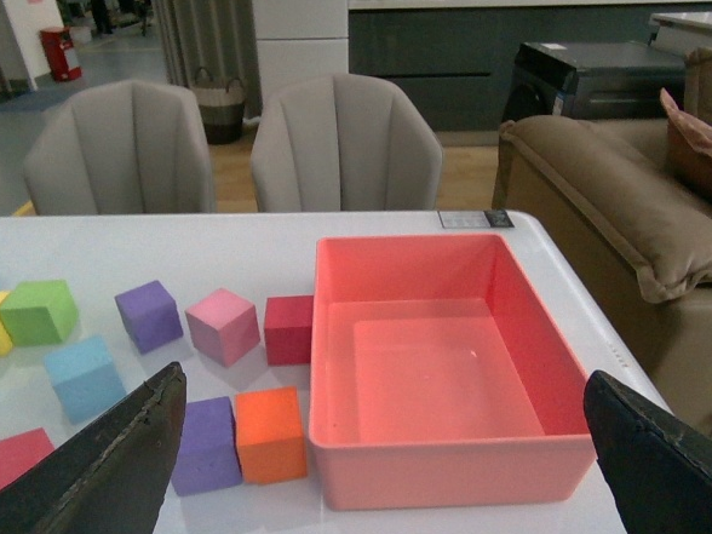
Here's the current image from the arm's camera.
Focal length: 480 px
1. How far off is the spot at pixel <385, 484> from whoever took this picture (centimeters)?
39.0 cm
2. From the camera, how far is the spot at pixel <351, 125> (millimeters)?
1182 mm
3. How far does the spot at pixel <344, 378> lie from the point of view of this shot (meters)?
0.546 m
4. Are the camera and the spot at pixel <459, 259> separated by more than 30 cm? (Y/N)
Y
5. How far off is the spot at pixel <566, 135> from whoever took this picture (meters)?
1.429 m
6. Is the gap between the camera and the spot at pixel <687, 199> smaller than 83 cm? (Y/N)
N
